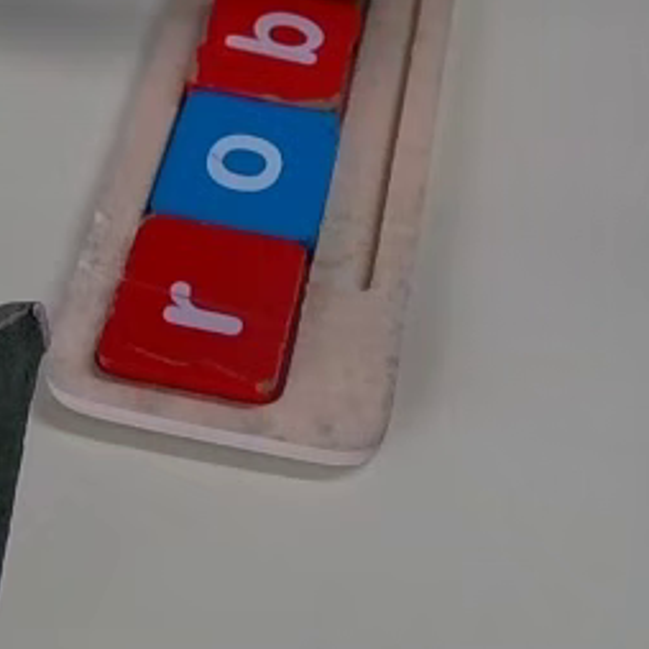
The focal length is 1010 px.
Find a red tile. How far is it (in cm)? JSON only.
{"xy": [205, 310], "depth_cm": 17.2}
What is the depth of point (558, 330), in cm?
18.5
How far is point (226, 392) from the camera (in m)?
0.17
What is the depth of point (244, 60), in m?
0.20
